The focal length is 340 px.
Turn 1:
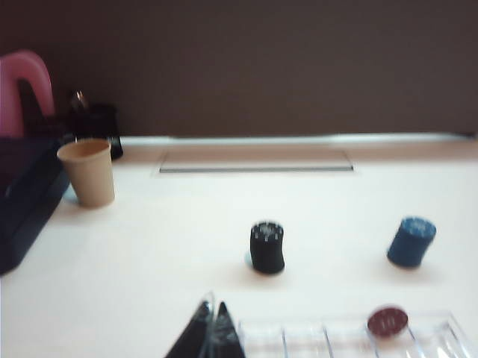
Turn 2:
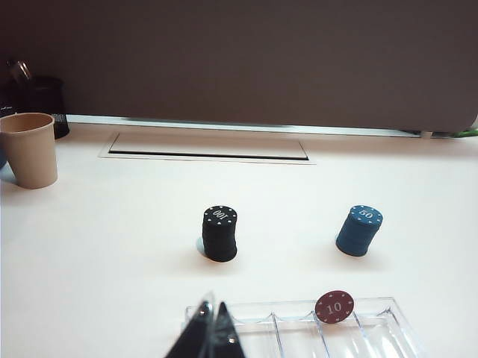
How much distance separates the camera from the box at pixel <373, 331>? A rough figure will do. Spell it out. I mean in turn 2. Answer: thirty-three centimetres
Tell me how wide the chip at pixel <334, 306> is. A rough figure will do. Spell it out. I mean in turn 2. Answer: four centimetres
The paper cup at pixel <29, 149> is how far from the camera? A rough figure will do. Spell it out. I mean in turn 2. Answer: forty-six centimetres
